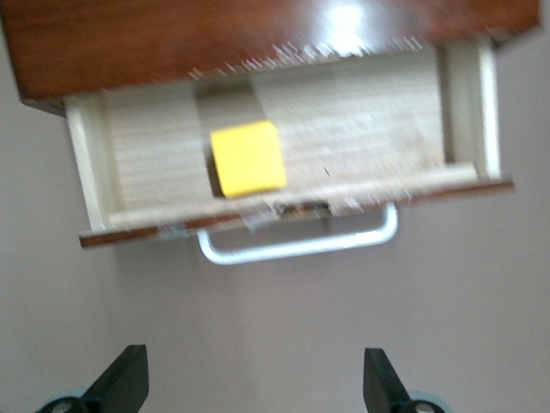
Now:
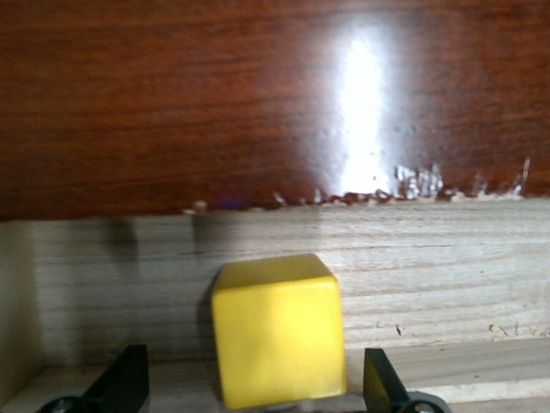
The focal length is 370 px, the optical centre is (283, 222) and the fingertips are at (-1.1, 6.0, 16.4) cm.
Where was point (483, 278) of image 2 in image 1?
[375, 136]
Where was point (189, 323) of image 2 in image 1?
[203, 178]
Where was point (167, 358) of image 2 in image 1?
[193, 198]
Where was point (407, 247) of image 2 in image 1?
[324, 119]
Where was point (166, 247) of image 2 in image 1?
[184, 132]
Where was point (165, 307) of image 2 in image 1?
[188, 167]
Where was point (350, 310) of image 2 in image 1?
[296, 161]
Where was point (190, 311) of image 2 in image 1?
[203, 169]
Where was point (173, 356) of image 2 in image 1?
[197, 196]
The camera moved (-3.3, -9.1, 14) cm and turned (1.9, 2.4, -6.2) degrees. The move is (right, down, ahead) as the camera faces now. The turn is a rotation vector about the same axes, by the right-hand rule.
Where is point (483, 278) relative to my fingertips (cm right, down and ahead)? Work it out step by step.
In image 1: (375, 136)
Lens distortion: small
With the camera's turn undone = (375, 136) rotated by (-1.9, -2.4, 6.2) degrees = (366, 159)
Parallax in y = 159 − 278 = -119 px
Pixels from centre = 159 − 222 = -63 px
Depth = (focal length × move down − pixels from centre × move ahead) ÷ parallax = (370 × (-9.1) − (-63) × 14) ÷ (-119) = (-3367 − (-882)) ÷ (-119) = -2485 ÷ (-119) = 20.9 cm
Right of the camera = (x − centre x) × depth ÷ focal length = (483 − 283) × 20.9 ÷ 370 = 11.3 cm
Down from the camera = (y − centre y) × depth ÷ focal length = (278 − 222) × 20.9 ÷ 370 = 3.2 cm
From the fingertips = (right, down, depth) − fingertips = (11.3, 3.2, 20.9) − (-1.1, 6.0, 16.4) = (12.4, -2.8, 4.5) cm
Is that point where the fingertips would close? no
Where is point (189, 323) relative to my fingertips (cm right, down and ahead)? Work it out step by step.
In image 1: (203, 178)
Lens distortion: small
With the camera's turn undone = (203, 178) rotated by (-1.9, -2.4, 6.2) degrees = (192, 181)
Parallax in y = 181 − 323 = -142 px
Pixels from centre = 181 − 222 = -41 px
Depth = (focal length × move down − pixels from centre × move ahead) ÷ parallax = (370 × (-9.1) − (-41) × 14) ÷ (-142) = (-3367 − (-574)) ÷ (-142) = -2793 ÷ (-142) = 19.7 cm
Right of the camera = (x − centre x) × depth ÷ focal length = (189 − 283) × 19.7 ÷ 370 = -5.0 cm
Down from the camera = (y − centre y) × depth ÷ focal length = (323 − 222) × 19.7 ÷ 370 = 5.4 cm
From the fingertips = (right, down, depth) − fingertips = (-5.0, 5.4, 19.7) − (-1.1, 6.0, 16.4) = (-3.9, -0.6, 3.3) cm
Is that point where the fingertips would close? no
